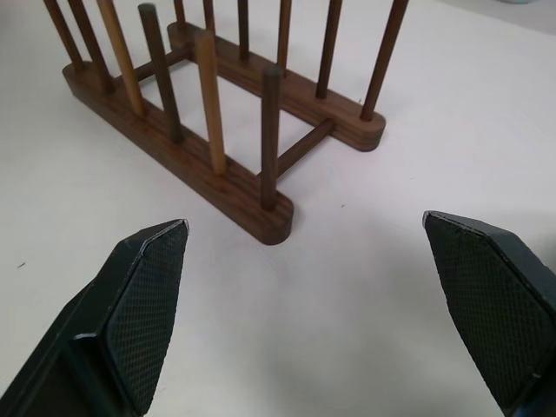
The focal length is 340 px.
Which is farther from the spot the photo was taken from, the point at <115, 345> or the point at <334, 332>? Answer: the point at <334, 332>
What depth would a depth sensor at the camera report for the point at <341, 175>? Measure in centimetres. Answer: around 22.8 cm
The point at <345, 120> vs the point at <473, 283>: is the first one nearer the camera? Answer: no
